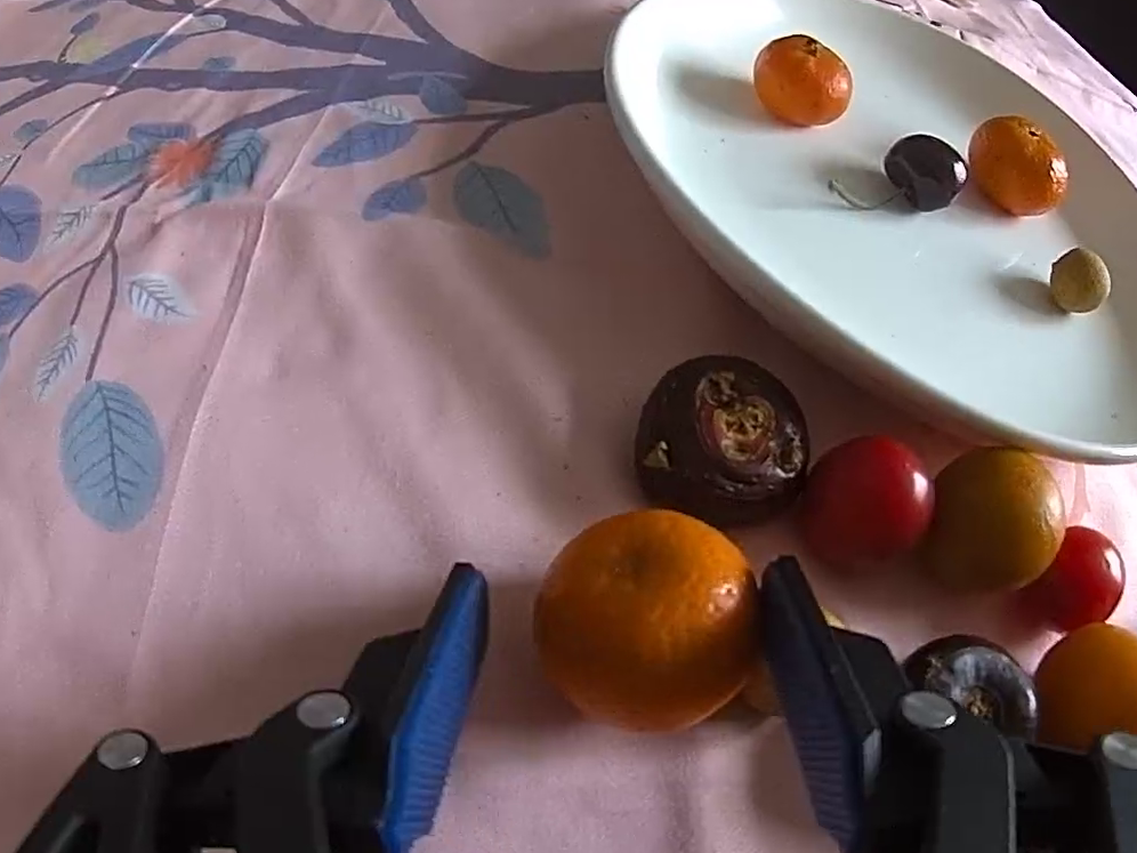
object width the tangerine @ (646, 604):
3.7 cm.
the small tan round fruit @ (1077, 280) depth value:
21.3 cm.
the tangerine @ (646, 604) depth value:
10.7 cm.
